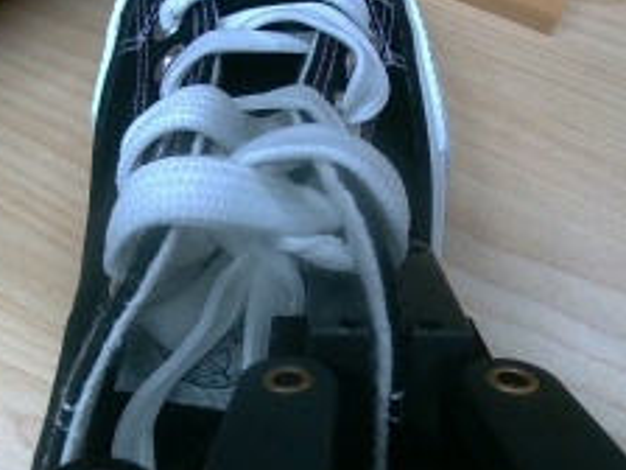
Depth to the point at (507, 26), please.
A. 813 mm B. 423 mm C. 220 mm
Answer:
C. 220 mm
Please determine how far apart the point at (180, 188) and the point at (507, 26) are.
A. 314 mm B. 171 mm
Answer:
B. 171 mm
How far is the point at (258, 239) from the point at (423, 107)?
A. 75 mm B. 155 mm
Answer:
A. 75 mm
